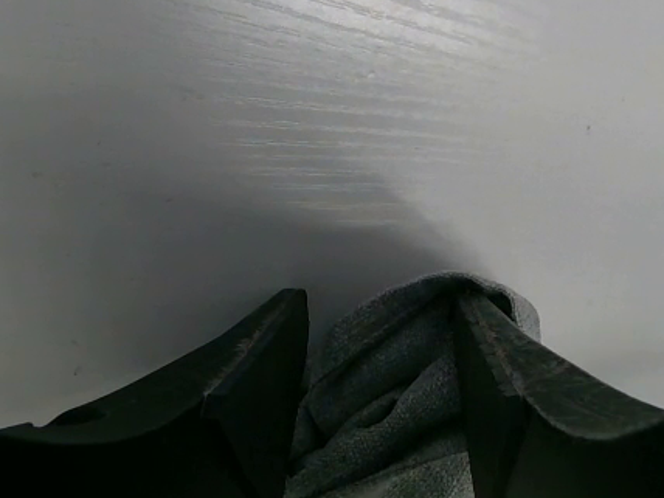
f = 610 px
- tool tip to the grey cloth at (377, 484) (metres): 0.04
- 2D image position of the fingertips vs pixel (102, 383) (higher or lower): higher
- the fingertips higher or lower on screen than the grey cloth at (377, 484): higher
